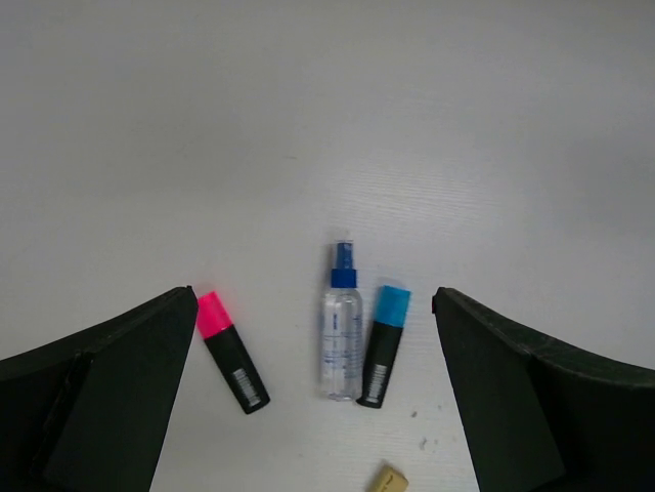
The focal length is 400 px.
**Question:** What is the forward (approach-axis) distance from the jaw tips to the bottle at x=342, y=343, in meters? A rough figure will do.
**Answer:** 0.07 meters

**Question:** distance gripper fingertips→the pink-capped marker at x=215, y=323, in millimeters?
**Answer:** 202 millimeters

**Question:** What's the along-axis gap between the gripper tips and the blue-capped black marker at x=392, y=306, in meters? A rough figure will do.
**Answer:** 0.10 meters

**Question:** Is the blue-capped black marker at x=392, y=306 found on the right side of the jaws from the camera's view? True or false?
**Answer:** True

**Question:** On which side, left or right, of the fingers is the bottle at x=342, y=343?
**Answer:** Right

